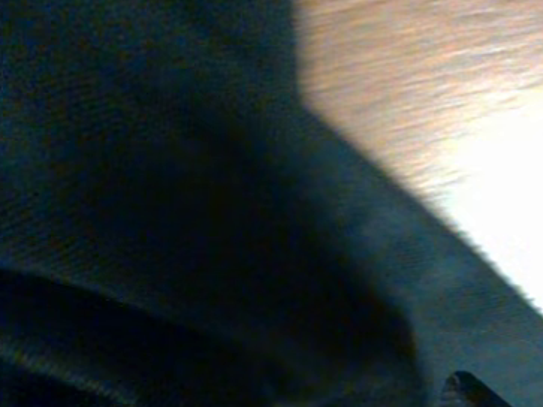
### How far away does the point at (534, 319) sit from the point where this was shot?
Approx. 10.2 cm

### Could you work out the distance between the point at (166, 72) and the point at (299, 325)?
Approx. 5.6 cm

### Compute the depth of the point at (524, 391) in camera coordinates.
Approx. 10.6 cm

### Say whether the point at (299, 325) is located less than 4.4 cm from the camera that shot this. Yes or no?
No

